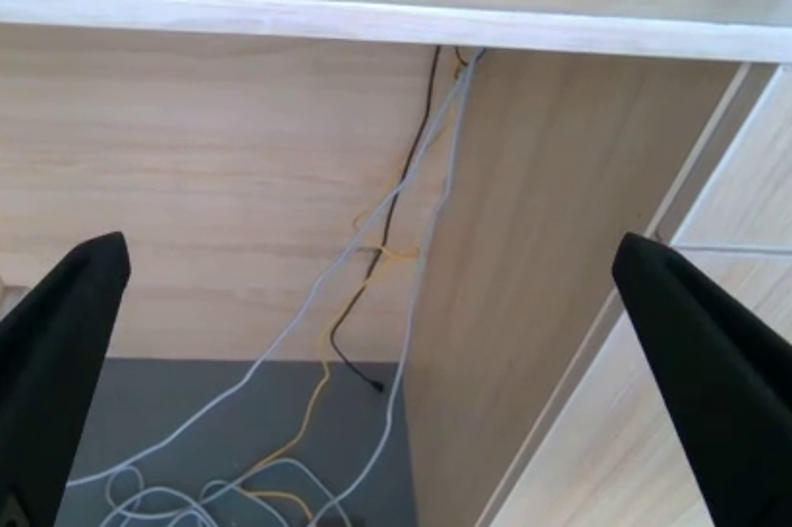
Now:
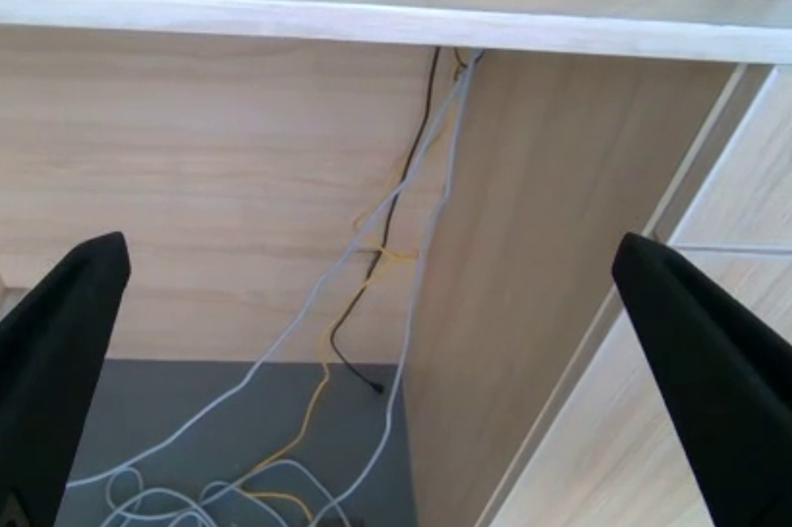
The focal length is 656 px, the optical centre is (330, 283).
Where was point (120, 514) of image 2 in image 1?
[120, 513]
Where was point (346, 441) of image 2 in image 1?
[346, 440]
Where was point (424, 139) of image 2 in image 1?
[424, 138]
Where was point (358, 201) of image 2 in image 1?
[358, 200]
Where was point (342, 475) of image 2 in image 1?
[343, 474]
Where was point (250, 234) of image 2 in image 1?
[250, 233]
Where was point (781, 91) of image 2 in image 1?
[786, 90]
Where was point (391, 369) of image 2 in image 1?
[391, 368]
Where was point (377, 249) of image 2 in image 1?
[377, 248]
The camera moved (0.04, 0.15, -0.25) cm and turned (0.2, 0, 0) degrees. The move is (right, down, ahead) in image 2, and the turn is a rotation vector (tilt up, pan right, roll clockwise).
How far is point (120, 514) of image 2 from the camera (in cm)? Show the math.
Same point in image 1: (120, 513)
Lens distortion: small
Without the rotation = (120, 513) rotated by (-0.2, 0, 0) degrees = (120, 516)
Shift in y = 516 - 514 = 2 px, too small to triangulate
Estimated depth: about 111.6 cm
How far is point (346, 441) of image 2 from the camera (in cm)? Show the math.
Same point in image 1: (346, 440)
Lens distortion: small
Without the rotation = (346, 440) rotated by (-0.2, 0, 0) degrees = (346, 442)
Shift in y = 442 - 441 = 1 px, too small to triangulate
Estimated depth: about 121.7 cm
